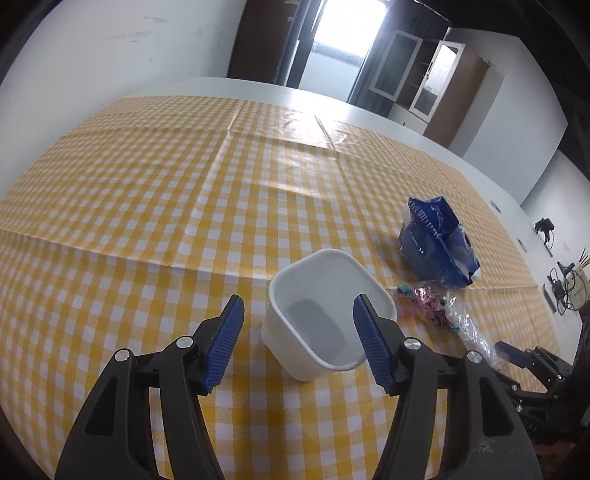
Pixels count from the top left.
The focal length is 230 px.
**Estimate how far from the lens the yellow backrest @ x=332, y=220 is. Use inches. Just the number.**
no yellow backrest in this image

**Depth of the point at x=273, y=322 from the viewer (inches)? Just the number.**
4.4

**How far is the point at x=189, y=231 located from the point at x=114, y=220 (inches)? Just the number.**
3.3

